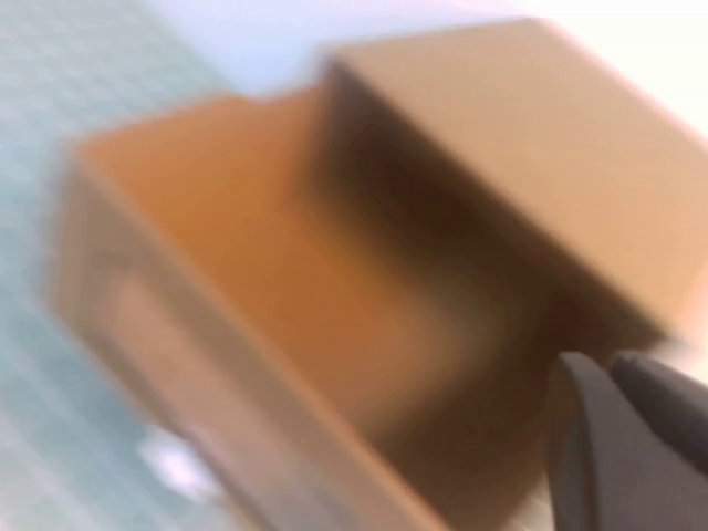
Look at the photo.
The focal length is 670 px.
The actual distance between pixel (x=18, y=477) and pixel (x=165, y=487) is close to 3.8 in.
Measured in 3D, the distance from pixel (x=569, y=372) to pixel (x=637, y=436) is 0.9 in.
Pixel (x=165, y=487) appears at a camera distance of 18.8 in.
The range from the camera to pixel (x=18, y=477) is 17.4 in.
The estimated depth of pixel (x=21, y=344) from the camera is 20.0 in.
